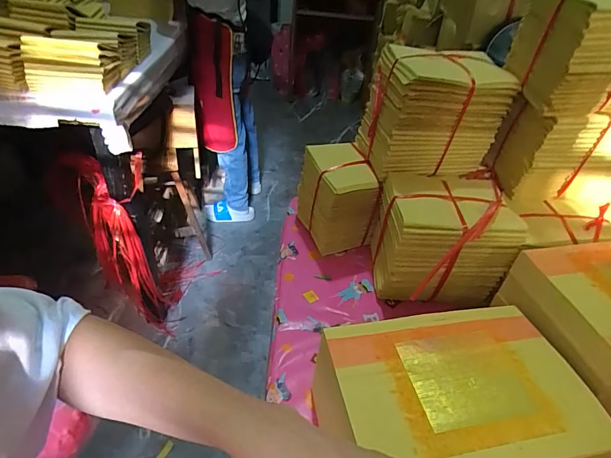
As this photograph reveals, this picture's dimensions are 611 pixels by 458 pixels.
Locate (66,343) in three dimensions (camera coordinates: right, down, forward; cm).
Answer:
(-18.1, 8.7, 29.7)

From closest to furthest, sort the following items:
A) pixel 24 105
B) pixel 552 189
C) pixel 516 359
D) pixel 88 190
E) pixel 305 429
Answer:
pixel 305 429, pixel 516 359, pixel 552 189, pixel 24 105, pixel 88 190

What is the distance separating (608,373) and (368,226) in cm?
35.9

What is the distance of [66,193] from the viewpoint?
1408 millimetres

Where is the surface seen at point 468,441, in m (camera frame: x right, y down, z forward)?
(0.137, 0.179, 0.329)

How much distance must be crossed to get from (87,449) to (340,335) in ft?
3.383

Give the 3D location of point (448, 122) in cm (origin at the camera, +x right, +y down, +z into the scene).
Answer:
(19.6, -14.5, 53.6)

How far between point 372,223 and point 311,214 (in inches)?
3.94

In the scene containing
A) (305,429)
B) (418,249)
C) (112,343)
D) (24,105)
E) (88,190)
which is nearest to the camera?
(305,429)

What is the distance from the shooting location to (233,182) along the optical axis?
5.808 ft

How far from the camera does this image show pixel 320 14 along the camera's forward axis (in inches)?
103.19

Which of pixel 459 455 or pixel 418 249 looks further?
pixel 418 249

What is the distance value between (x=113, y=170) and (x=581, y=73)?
0.998 metres

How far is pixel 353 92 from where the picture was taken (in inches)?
105.84

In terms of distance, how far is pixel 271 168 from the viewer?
84.41 inches

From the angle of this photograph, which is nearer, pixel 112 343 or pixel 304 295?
pixel 112 343

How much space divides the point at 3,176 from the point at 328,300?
1.329 meters

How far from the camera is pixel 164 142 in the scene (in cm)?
139.9

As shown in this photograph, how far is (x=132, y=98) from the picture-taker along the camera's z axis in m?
1.019

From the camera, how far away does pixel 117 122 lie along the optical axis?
911 mm

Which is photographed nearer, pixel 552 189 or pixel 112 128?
pixel 552 189

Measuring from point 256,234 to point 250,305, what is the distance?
384 millimetres

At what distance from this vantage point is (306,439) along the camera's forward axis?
23.4 centimetres
